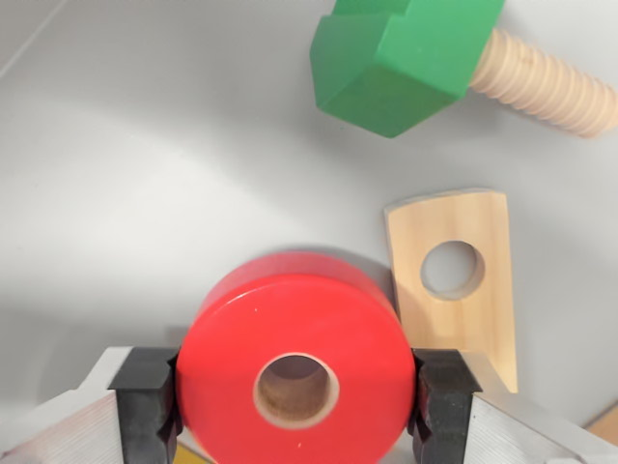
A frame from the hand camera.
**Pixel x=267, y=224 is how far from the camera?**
10.7 cm.

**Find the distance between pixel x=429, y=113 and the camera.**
7.6 cm.

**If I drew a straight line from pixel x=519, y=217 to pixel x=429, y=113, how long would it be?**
4.6 cm.

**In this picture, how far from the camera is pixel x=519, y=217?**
10.9 cm.

